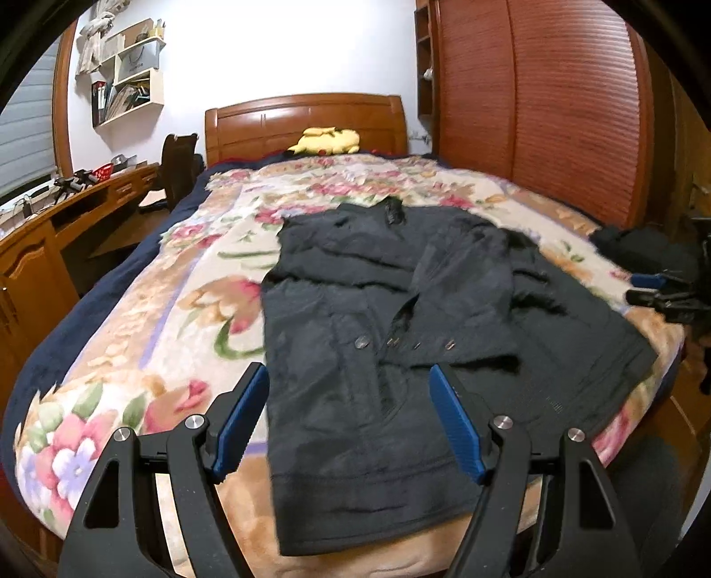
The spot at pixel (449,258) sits 44 cm from the camera.
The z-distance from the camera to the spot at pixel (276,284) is 40 cm.
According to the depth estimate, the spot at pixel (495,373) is 23 cm from the camera.
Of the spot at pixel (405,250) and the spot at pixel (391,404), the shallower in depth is the spot at pixel (391,404).
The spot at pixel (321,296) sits 37 cm from the camera.
